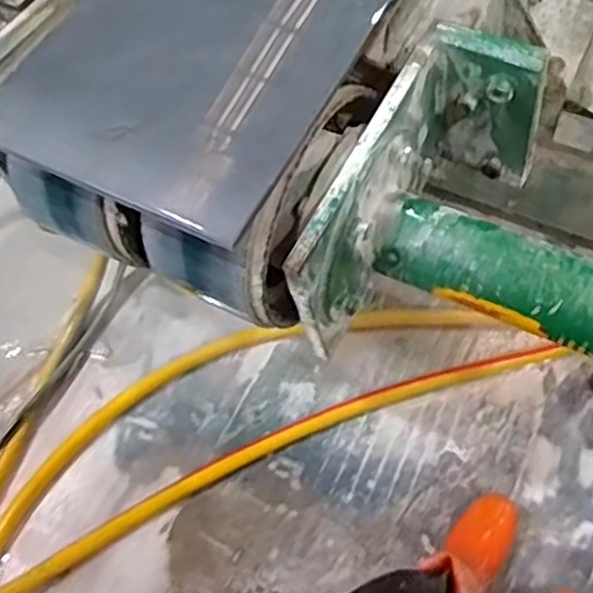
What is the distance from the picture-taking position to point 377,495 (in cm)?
126.8

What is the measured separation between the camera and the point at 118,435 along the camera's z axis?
1372mm

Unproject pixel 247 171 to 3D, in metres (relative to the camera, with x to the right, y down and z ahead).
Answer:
(-0.042, -0.115, 0.660)

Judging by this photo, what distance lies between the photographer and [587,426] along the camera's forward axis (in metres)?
1.267

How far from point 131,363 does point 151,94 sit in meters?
0.831

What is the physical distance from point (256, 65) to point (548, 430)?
899 millimetres

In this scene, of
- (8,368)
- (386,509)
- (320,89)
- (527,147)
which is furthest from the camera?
(8,368)

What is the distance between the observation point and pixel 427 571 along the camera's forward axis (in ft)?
3.366

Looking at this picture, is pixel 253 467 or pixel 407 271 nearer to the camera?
pixel 407 271

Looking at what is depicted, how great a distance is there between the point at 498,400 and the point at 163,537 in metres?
0.598

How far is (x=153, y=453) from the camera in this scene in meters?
1.353

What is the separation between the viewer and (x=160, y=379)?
141.4cm

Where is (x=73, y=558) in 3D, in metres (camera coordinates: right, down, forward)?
(-0.335, 0.394, 1.289)

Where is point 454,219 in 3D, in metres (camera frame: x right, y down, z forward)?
(0.159, -0.078, 0.711)

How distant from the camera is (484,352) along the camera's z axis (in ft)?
4.422

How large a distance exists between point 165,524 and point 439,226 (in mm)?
804

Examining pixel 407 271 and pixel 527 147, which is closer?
pixel 407 271

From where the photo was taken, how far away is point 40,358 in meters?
1.446

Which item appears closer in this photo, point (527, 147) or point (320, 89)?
point (320, 89)

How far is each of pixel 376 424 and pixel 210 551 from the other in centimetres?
32.5

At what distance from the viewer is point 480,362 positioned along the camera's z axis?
4.416 feet

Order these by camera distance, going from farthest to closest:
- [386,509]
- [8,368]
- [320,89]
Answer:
1. [8,368]
2. [386,509]
3. [320,89]

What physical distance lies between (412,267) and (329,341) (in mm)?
129
